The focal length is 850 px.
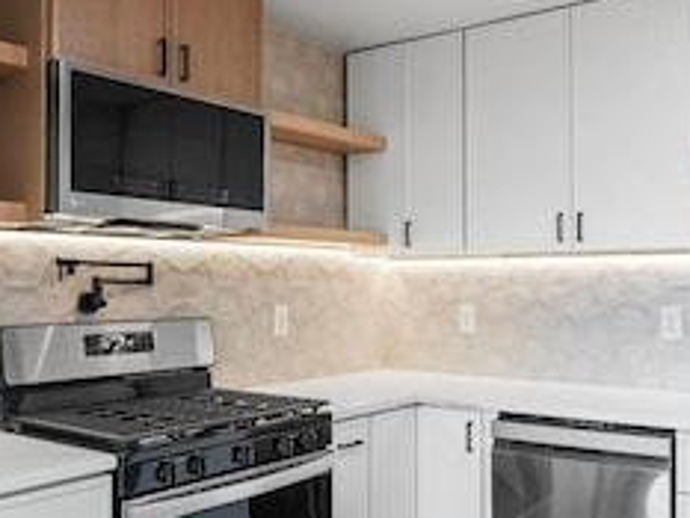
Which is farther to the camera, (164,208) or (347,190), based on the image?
(347,190)

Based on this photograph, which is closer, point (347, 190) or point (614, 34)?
point (614, 34)

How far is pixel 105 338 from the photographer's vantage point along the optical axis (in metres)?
2.66

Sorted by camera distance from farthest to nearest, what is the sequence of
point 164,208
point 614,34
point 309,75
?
point 309,75 > point 614,34 > point 164,208

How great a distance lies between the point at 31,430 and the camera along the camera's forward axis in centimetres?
230

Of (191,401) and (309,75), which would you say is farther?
(309,75)

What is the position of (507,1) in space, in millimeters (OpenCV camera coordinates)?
(600, -933, 3091)

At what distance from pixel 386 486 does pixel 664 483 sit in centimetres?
94

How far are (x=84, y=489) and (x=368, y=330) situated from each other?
6.54ft

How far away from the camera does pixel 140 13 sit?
8.18 feet

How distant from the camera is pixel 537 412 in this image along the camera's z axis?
9.05 feet

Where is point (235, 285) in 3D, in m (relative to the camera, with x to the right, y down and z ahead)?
(-0.40, 0.10, 3.20)

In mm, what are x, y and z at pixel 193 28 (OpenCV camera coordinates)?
(-455, -704, 2661)

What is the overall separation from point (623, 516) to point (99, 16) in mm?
2129

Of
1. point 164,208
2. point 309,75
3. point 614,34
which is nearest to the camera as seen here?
point 164,208

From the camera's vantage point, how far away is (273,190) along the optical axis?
3449 millimetres

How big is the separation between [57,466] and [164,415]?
0.49 metres

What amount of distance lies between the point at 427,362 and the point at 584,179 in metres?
1.17

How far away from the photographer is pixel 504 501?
9.26 ft

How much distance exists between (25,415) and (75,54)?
3.28ft

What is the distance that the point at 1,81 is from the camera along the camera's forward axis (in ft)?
7.90

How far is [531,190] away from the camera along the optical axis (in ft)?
10.4

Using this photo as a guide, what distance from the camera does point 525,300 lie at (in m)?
3.48
